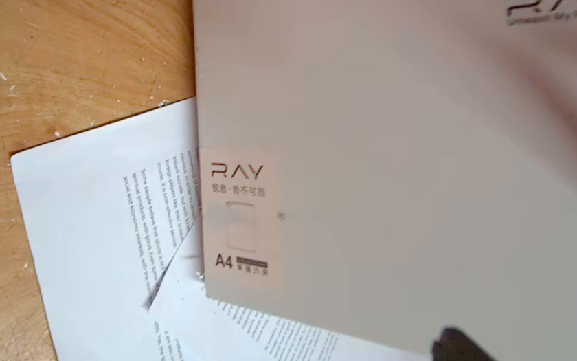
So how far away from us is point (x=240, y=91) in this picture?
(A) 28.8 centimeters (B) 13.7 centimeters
(A)
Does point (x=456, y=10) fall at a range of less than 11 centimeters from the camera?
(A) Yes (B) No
(B)
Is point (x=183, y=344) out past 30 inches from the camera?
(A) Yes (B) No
(B)
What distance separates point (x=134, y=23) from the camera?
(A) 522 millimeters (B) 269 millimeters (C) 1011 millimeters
(B)
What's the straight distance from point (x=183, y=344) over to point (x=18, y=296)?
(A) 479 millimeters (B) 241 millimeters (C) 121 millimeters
(C)
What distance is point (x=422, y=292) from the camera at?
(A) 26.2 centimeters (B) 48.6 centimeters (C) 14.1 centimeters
(A)
